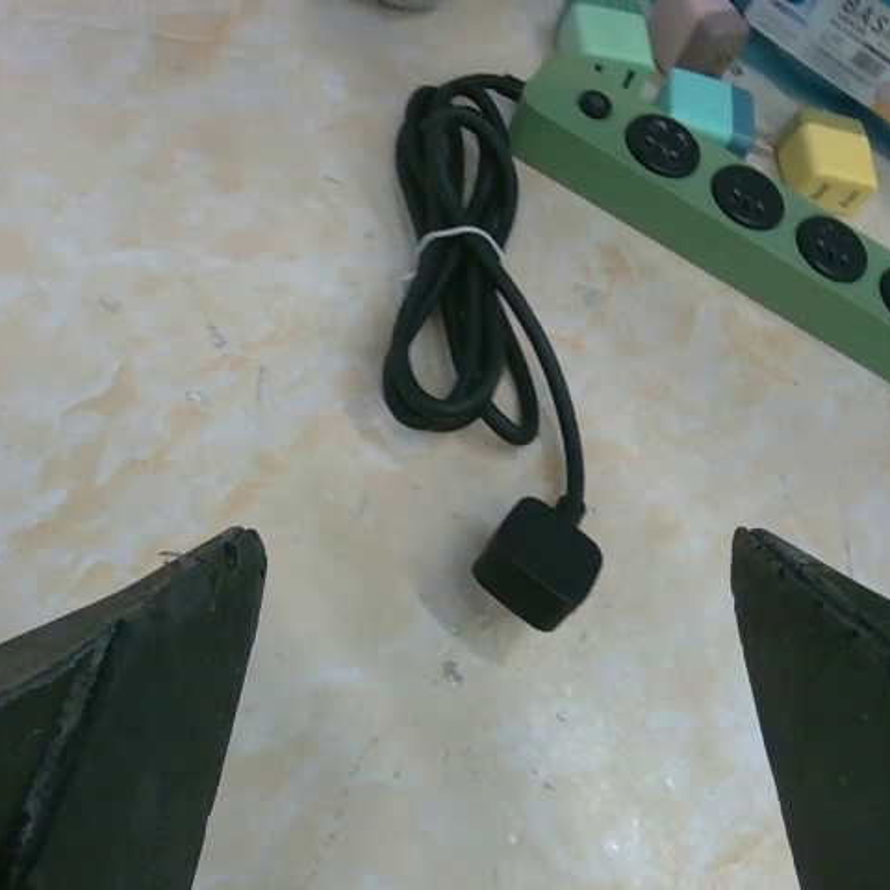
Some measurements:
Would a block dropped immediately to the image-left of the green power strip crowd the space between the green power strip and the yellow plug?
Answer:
no
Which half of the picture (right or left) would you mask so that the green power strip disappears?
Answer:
right
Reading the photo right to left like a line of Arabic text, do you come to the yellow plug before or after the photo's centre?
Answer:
before
